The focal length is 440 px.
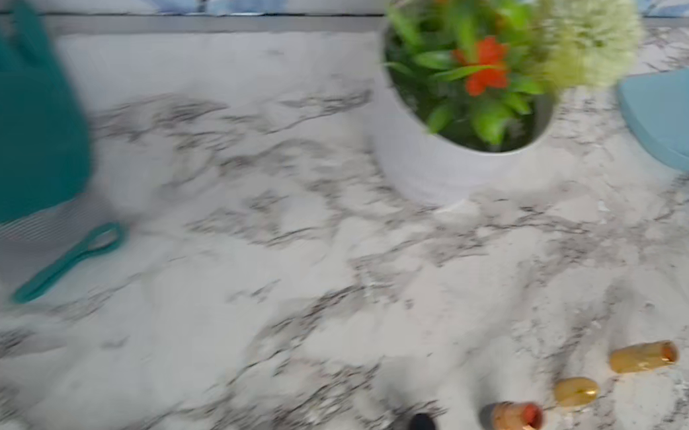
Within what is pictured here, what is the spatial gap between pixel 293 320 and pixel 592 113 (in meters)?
0.36

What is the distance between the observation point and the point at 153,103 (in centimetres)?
37.6

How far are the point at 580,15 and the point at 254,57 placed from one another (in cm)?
27.1

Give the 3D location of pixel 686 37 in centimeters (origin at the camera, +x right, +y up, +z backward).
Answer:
(45.0, 22.0, -50.4)

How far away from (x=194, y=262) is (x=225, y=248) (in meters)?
0.02

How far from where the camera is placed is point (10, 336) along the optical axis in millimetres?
306

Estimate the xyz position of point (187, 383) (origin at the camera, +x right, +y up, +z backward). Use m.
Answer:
(-0.093, -0.097, -0.304)

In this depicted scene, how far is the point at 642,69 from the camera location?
470 millimetres

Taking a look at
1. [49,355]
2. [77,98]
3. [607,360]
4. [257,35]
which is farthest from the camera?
[257,35]

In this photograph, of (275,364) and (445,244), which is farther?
(445,244)

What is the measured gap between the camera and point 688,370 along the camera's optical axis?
34.1 cm

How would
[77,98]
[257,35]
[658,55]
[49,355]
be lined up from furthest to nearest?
[658,55]
[257,35]
[77,98]
[49,355]

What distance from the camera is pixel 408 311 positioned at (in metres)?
0.34

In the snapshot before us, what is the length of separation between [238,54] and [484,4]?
244 mm

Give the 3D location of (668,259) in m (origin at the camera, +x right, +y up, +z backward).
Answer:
(0.312, -0.041, -0.379)

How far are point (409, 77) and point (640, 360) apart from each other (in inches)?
10.72

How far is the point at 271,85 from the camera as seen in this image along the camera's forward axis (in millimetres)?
394

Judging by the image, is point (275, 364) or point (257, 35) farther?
point (257, 35)

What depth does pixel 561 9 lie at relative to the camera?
231 millimetres

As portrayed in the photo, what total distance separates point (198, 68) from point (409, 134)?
0.21m

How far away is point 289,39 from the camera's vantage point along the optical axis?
1.364ft

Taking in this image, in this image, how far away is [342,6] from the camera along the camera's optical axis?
1.475ft

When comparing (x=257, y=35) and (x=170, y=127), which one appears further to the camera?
(x=257, y=35)
